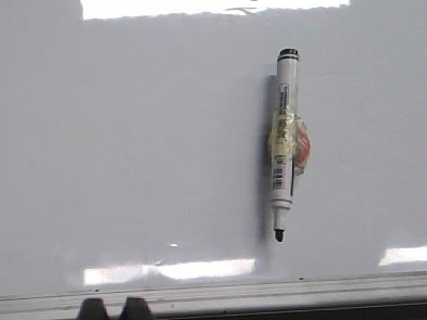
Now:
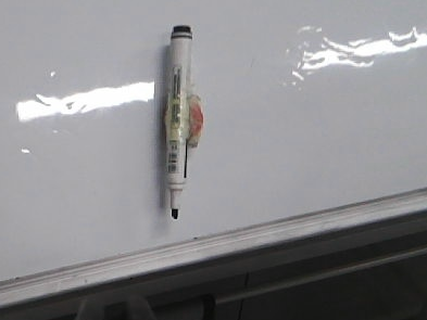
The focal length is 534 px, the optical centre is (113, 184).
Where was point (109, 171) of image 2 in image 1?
[205, 189]
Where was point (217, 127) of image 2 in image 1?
[325, 160]
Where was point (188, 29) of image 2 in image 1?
[295, 53]
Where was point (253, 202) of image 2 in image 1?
[369, 247]
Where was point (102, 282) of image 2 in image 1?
[190, 310]
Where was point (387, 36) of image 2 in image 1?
out of view
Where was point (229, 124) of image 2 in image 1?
[338, 159]
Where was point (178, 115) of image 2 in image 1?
[285, 130]
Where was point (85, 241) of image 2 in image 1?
[174, 261]
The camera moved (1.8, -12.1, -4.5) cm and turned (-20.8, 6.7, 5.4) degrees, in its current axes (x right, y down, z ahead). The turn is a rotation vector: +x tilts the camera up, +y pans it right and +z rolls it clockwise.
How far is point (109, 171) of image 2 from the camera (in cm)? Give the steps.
Same point in image 1: (205, 189)
Lens distortion: small
Without the rotation = (205, 189) rotated by (20.8, -6.7, -5.4) degrees = (136, -18)
Shift in y = -18 − 171 = -189 px
Pixels from centre = -18 − 184 = -202 px
Depth = (focal length × move down − pixels from centre × move ahead) ÷ shift = (534 × (-12.1) − (-202) × (-4.5)) ÷ (-189) = (-6461.4 − 909) ÷ (-189) = -7370.4 ÷ (-189) = 39.0 cm
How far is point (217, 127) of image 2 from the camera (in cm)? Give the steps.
Same point in image 1: (325, 160)
Lens distortion: small
Without the rotation = (325, 160) rotated by (20.8, -6.7, -5.4) degrees = (258, -60)
Shift in y = -60 − 127 = -187 px
Pixels from centre = -60 − 184 = -244 px
Depth = (focal length × move down − pixels from centre × move ahead) ÷ shift = (534 × (-12.1) − (-244) × (-4.5)) ÷ (-187) = (-6461.4 − 1098) ÷ (-187) = -7559.4 ÷ (-187) = 40.4 cm
